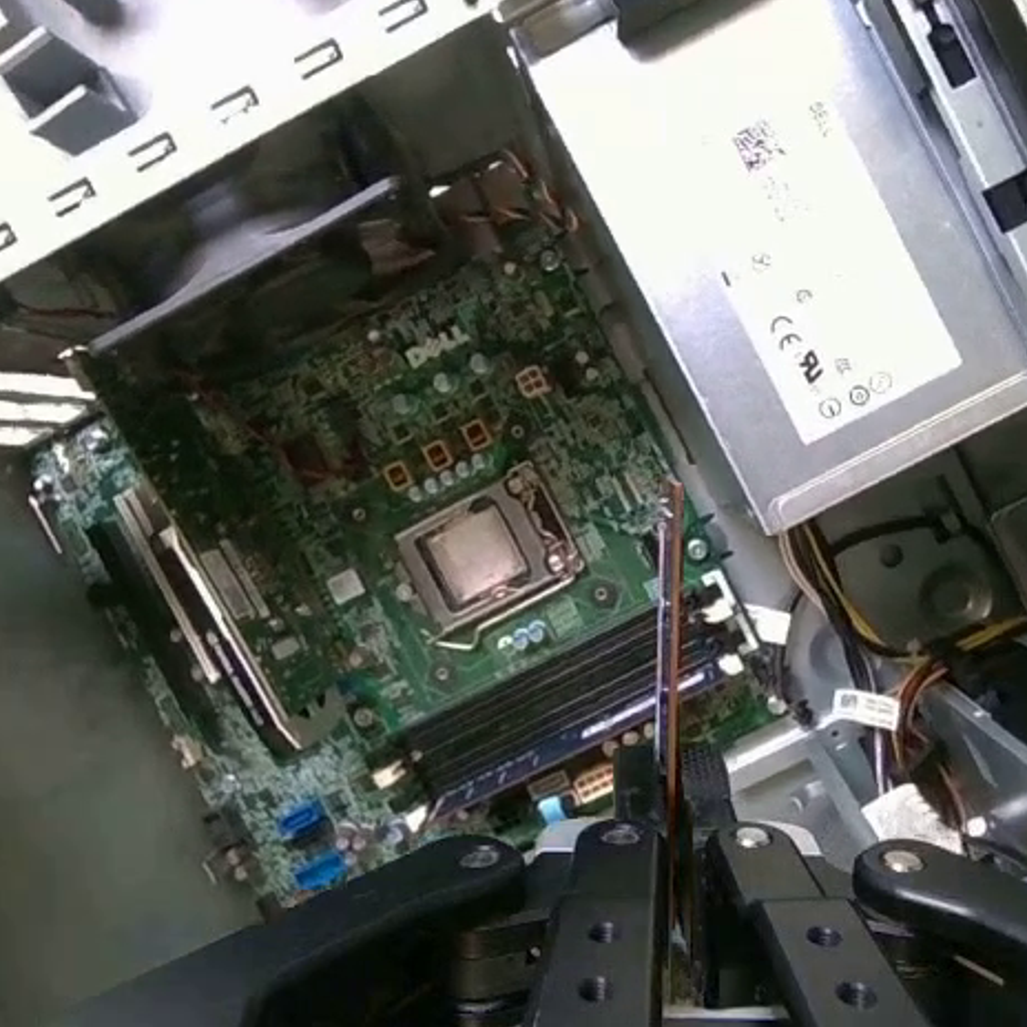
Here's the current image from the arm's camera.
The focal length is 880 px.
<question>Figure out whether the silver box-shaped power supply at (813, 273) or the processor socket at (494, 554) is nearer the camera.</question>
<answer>the silver box-shaped power supply</answer>
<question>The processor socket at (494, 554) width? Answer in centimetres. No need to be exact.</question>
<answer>Approximately 7 centimetres.</answer>
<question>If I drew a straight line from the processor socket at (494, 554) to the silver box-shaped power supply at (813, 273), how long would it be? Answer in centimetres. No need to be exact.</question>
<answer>Close to 19 centimetres.</answer>
